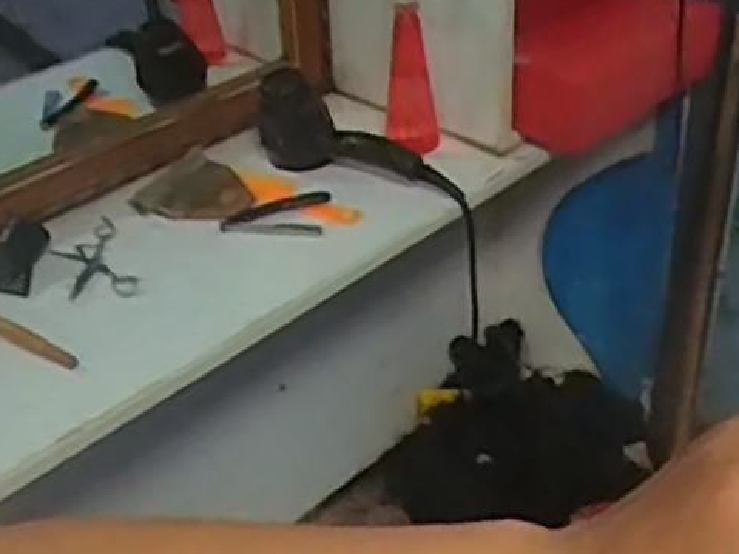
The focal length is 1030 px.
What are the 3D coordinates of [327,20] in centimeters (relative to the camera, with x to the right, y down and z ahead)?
(-5.7, -35.2, 142.3)

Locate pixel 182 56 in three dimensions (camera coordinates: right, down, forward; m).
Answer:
(-0.241, -0.286, 1.349)

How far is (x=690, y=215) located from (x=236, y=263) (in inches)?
31.37

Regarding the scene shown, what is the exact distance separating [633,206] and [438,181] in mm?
685

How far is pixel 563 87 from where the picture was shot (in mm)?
1313

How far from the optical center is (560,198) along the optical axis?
70.28 inches

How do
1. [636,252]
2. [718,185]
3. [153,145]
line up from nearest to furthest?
[153,145] < [718,185] < [636,252]

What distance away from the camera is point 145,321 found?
3.514 ft

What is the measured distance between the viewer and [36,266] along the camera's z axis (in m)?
1.100

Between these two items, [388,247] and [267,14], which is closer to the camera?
[388,247]

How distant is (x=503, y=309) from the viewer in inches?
75.86

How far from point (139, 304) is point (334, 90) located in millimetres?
555

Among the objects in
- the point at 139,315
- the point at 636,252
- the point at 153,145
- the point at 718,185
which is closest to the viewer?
the point at 139,315

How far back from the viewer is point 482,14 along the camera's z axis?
1.243 m

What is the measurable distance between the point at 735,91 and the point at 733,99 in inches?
0.44

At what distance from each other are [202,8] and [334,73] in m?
0.346

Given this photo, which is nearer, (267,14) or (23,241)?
(23,241)

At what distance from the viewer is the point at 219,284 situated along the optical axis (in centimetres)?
111.5

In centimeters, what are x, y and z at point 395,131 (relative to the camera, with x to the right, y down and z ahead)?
(3.3, -17.9, 127.6)

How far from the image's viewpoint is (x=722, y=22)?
1391 millimetres

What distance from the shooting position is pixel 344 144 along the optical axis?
126.7 cm

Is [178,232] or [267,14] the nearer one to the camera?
[178,232]
